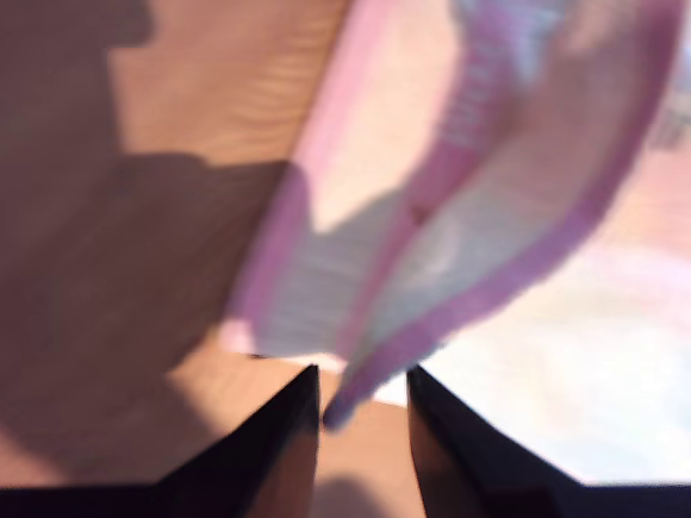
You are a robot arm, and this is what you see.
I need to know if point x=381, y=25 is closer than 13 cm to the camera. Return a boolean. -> false
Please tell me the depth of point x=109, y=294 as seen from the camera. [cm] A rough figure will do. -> It's roughly 18 cm from the lens.
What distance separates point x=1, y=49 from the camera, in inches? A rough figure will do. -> Estimated at 6 in.
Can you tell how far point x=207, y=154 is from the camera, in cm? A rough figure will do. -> I'd estimate 18 cm.
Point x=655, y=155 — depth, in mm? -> That's 237 mm.
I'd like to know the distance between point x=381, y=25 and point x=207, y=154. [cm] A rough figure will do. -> ~8 cm
